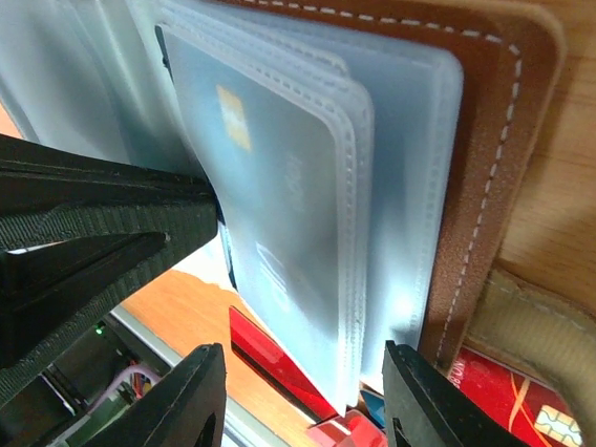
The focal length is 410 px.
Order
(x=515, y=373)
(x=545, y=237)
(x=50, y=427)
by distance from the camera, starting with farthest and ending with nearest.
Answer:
1. (x=50, y=427)
2. (x=515, y=373)
3. (x=545, y=237)

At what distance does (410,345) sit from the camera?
0.093 m

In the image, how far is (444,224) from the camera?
0.231 ft

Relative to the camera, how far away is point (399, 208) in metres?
0.071

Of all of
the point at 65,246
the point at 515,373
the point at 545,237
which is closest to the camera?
the point at 545,237

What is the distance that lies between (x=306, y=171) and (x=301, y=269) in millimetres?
28

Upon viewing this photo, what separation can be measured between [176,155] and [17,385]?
70mm

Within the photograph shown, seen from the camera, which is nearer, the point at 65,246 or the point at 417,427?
the point at 417,427

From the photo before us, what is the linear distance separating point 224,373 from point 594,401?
0.253ft

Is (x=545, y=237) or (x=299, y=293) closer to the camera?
(x=545, y=237)

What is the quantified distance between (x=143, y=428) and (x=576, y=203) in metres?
0.069

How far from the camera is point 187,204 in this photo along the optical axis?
107mm

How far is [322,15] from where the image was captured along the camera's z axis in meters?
0.064

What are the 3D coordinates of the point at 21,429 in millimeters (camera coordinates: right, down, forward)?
(-235, 175, 350)

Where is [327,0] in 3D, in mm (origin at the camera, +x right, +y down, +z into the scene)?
(5, -34, 62)

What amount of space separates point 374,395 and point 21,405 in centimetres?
36.4

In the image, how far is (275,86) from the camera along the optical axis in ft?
0.216

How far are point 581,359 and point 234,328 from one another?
146 millimetres

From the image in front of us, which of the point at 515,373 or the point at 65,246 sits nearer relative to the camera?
the point at 515,373

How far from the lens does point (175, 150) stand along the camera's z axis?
109 mm

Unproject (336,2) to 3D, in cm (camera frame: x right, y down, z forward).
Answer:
(0.6, -3.3, 6.1)

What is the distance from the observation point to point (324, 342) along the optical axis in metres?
0.101

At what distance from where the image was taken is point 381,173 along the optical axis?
0.227 ft
